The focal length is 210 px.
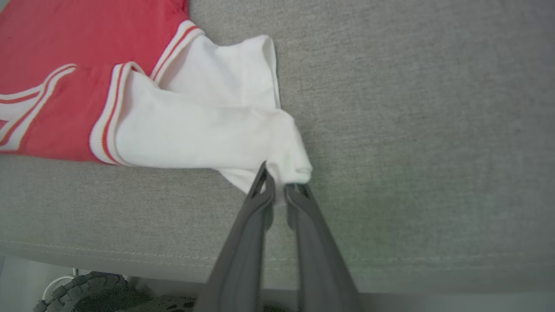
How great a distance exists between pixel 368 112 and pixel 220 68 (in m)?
0.096

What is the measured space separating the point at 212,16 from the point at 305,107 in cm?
9.4

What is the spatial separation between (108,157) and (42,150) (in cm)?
7.8

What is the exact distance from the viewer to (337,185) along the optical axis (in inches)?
4.95

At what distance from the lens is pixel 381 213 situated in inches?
4.74

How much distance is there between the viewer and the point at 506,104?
0.098 meters

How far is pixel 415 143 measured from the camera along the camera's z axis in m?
0.113

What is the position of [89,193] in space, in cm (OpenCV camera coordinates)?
(-15.9, 3.4, 17.4)

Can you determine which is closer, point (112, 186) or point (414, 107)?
point (414, 107)

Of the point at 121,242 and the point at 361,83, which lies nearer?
the point at 361,83

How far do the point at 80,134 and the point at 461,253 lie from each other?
10.03 inches

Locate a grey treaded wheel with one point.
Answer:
[78,290]

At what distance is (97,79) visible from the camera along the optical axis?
0.497 ft

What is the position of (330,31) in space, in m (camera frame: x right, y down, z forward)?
(0.032, -0.073, 0.124)

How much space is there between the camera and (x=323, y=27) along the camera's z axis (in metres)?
0.125

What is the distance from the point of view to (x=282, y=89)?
13.3 centimetres

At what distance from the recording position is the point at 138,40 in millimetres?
154

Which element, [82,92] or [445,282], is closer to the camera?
[445,282]
